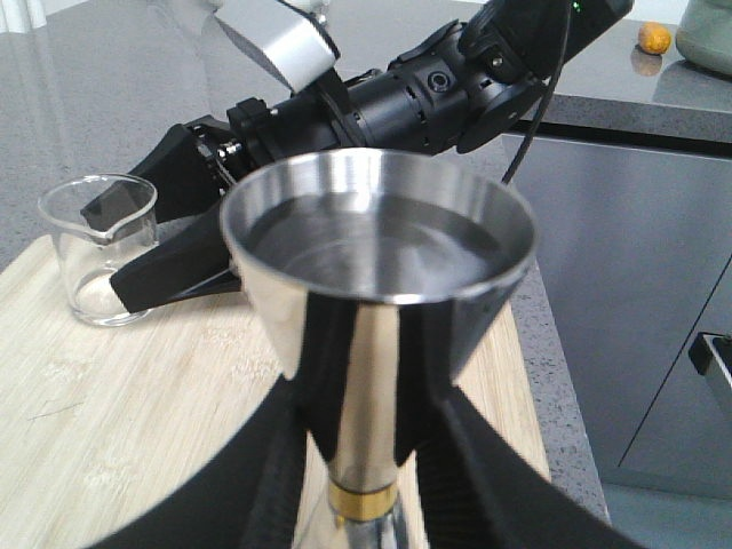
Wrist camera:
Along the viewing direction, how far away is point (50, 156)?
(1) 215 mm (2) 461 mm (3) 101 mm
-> (2)
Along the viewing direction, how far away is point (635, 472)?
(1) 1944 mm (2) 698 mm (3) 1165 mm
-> (3)
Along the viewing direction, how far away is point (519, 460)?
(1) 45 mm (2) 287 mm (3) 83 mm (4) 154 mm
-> (3)
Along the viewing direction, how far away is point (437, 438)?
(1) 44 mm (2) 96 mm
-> (2)
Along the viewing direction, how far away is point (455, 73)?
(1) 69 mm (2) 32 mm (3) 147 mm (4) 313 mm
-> (4)
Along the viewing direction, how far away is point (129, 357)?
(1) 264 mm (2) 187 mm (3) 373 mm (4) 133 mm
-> (1)
